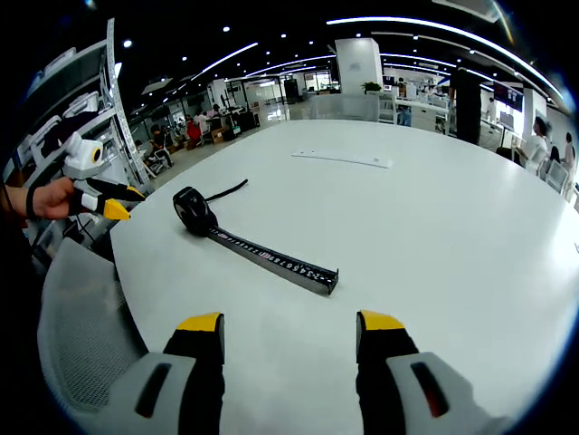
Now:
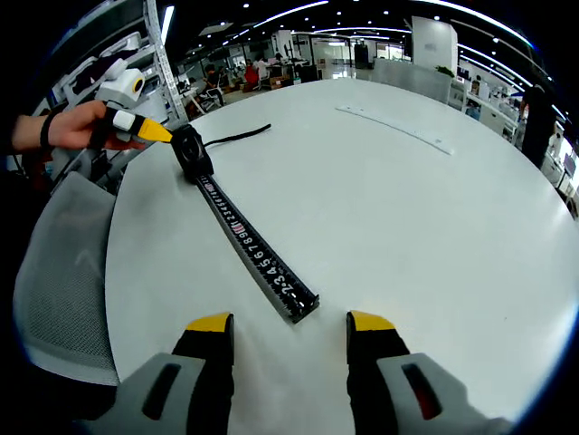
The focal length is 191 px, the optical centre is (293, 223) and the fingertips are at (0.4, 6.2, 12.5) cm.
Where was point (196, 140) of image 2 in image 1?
[202, 199]
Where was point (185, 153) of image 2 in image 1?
[194, 210]
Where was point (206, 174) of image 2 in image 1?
[214, 226]
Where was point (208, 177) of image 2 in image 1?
[216, 228]
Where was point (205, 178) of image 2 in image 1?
[214, 230]
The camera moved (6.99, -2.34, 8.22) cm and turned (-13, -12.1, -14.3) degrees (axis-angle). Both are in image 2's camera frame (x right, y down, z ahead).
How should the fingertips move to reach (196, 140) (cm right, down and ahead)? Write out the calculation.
In image 1: (202, 199)
Lens distortion: too large to triangulate
Estimated depth: about 23.8 cm
Right of the camera: about -14.2 cm
Down from the camera: about -12.2 cm
Offset = (right, down, depth) - fingertips = (-14.2, -12.2, 23.8) - (0.4, 6.2, 12.5) = (-14.6, -18.4, 11.3) cm
Is that point where the fingertips would close? no
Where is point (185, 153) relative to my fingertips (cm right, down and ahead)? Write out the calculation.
In image 1: (194, 210)
Lens distortion: too large to triangulate
Estimated depth: about 23.7 cm
Right of the camera: about -16.0 cm
Down from the camera: about -10.3 cm
Offset = (right, down, depth) - fingertips = (-16.0, -10.3, 23.7) - (0.4, 6.2, 12.5) = (-16.4, -16.5, 11.2) cm
Is that point where the fingertips would close? no
